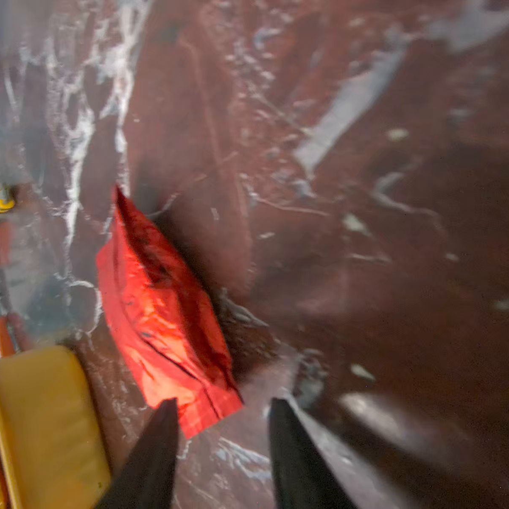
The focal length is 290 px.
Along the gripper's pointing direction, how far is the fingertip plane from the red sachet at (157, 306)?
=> 24 mm
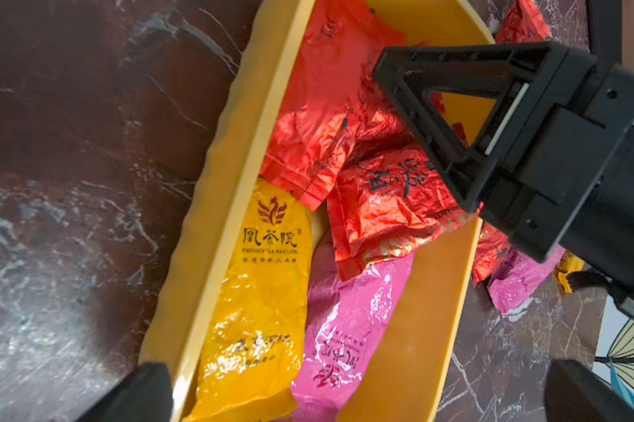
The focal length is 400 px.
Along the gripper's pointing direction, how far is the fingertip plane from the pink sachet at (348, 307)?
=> 97 mm
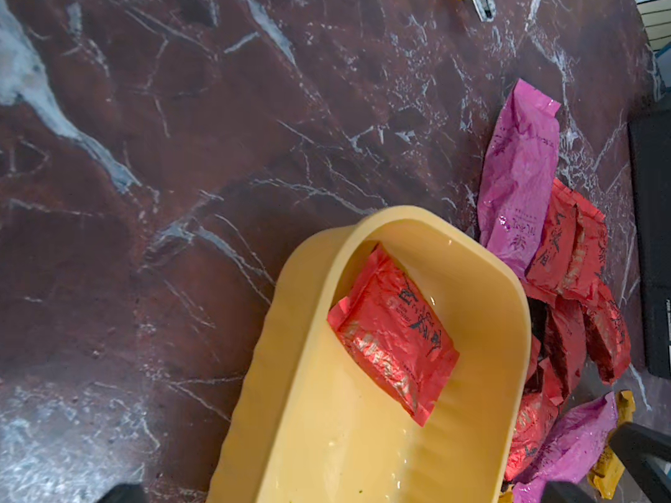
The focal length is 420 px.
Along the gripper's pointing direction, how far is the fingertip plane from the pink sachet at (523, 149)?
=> 244 mm
